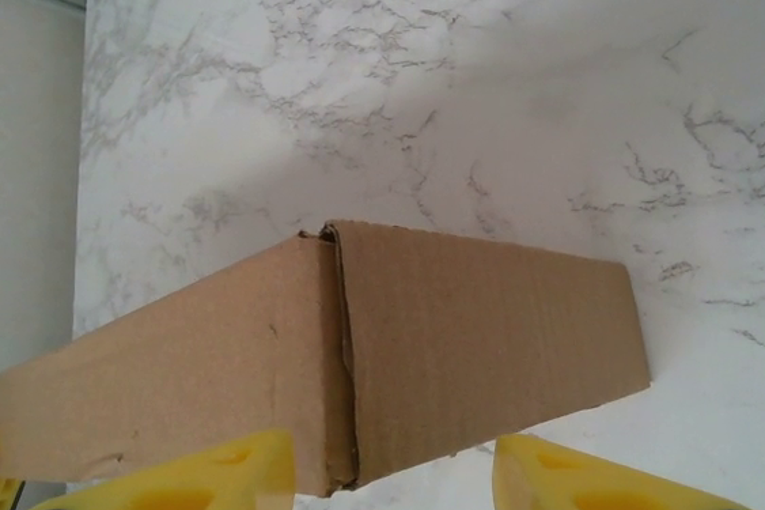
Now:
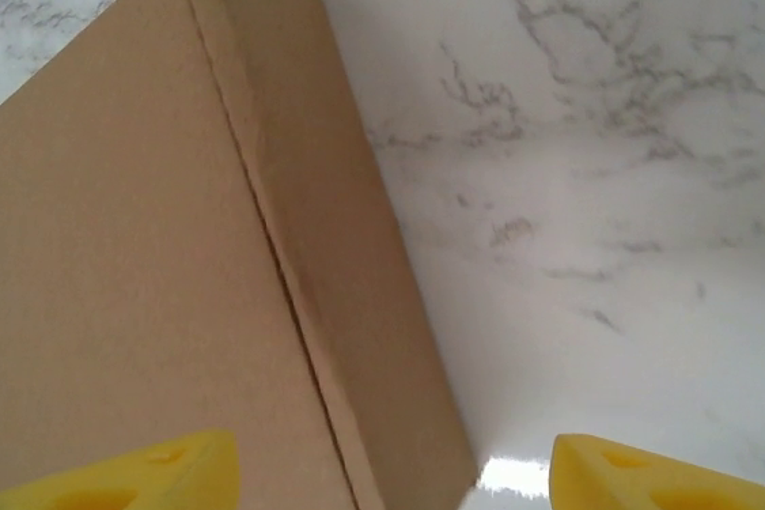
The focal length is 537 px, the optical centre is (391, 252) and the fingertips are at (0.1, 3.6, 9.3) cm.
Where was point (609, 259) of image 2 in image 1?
[755, 291]
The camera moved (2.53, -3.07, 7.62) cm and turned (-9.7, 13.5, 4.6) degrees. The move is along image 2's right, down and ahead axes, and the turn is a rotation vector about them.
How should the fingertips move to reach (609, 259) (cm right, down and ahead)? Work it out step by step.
In image 1: (755, 291)
Lens distortion: small
Corrected for the turn = (755, 291) rotated by (9.7, -13.5, -4.6) degrees = (593, 179)
Disparity in y = 179 - 259 = -80 px
Pixels from centre = 179 - 252 = -73 px
Depth = (focal length * move down - pixels from centre * move ahead) / disparity = (537 * (-3.07) - (-73) * 7.62) / (-80) = (-1648.59 - (-556.26)) / (-80) = -1092.33 / (-80) = 13.7 cm
Right of the camera = (x - centre x) * depth / focal length = (609 - 391) * 13.7 / 537 = 5.6 cm
Down from the camera = (y - centre y) * depth / focal length = (259 - 252) * 13.7 / 537 = 0.2 cm
Offset = (right, down, depth) - fingertips = (5.6, 0.2, 13.7) - (0.1, 3.6, 9.3) = (5.5, -3.4, 4.4) cm
Is that point where the fingertips would close? no
